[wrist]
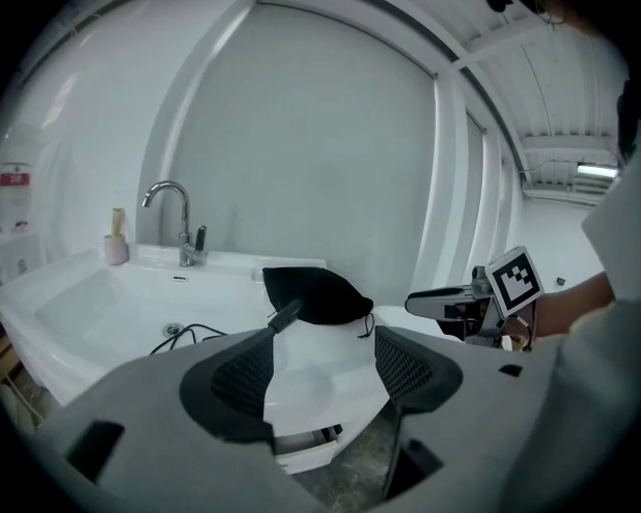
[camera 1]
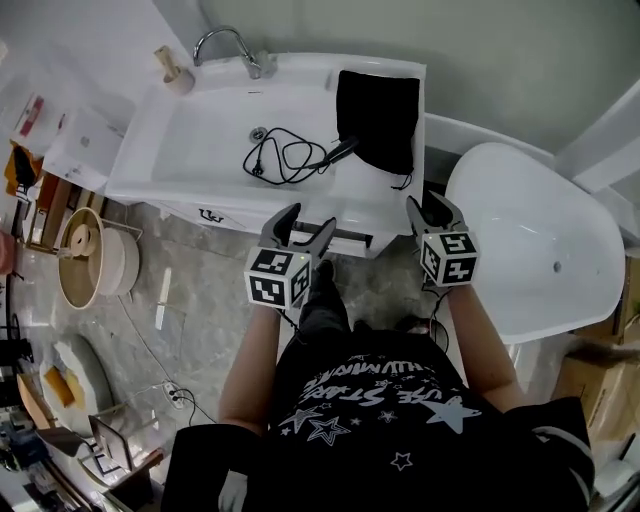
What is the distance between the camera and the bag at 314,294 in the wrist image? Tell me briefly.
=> About 0.353 m.
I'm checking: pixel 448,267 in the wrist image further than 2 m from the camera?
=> nope
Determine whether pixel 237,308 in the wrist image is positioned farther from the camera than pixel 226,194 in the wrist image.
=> nope
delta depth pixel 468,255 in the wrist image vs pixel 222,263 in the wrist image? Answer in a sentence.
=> Pixel 468,255 in the wrist image is farther by 0.659 m.
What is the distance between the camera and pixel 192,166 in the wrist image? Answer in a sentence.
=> I'd estimate 0.527 m.
